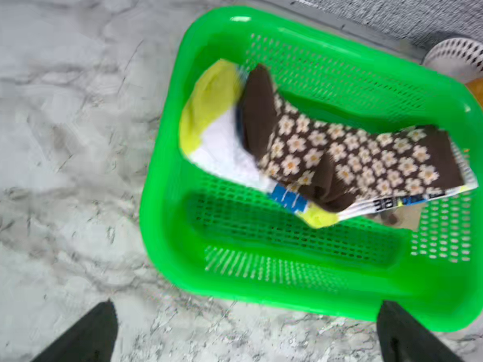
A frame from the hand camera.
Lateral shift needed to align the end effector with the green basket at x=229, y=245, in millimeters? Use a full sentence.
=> Taken left-right from the claw, the green basket at x=229, y=245 is located 14 mm to the left.
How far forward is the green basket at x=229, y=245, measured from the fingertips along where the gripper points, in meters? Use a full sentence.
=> Moving straight along its axis, the tool tip reaches the level of the green basket at x=229, y=245 after 0.183 m.
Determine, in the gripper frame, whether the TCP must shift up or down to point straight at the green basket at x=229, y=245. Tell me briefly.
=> Go down.
